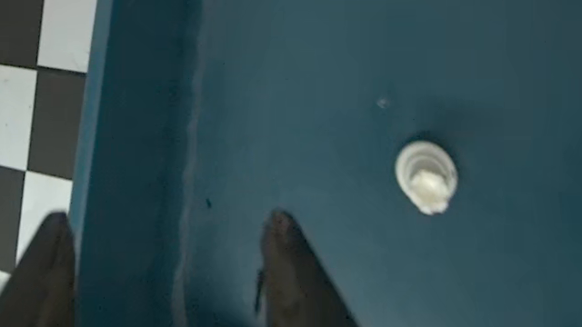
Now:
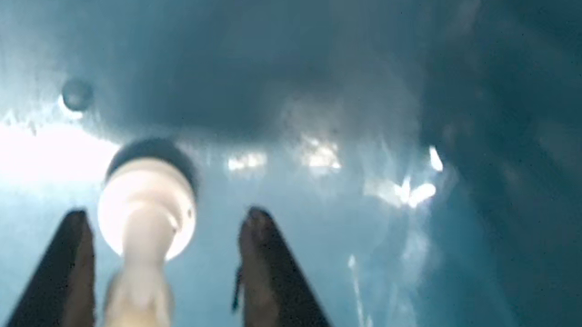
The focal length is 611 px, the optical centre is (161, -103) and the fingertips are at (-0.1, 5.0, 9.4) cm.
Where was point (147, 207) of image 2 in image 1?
[426, 158]
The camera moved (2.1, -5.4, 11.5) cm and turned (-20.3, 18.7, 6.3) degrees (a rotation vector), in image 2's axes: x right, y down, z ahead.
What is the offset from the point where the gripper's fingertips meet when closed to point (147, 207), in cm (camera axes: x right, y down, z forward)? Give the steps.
Same point in image 1: (426, 158)
Lens distortion: small
With the camera's turn undone = (426, 158) rotated by (20.3, -18.7, -6.3) degrees = (212, -100)
Shift in y = -100 - 207 = -307 px
Pixels from centre = -100 - (-103) = 3 px
Depth = (focal length * move down - pixels from centre * move ahead) / shift = (611 * (-5.4) - 3 * 11.5) / (-307) = (-3299.4 - 34.5) / (-307) = -3333.9 / (-307) = 10.9 cm
Right of the camera ~ -0.3 cm
Down from the camera ~ 5.2 cm
Offset = (right, down, depth) - fingertips = (-0.3, 5.2, 10.9) - (-0.1, 5.0, 9.4) = (-0.2, 0.2, 1.5) cm
If I closed now, would that point be between the fingertips? maybe
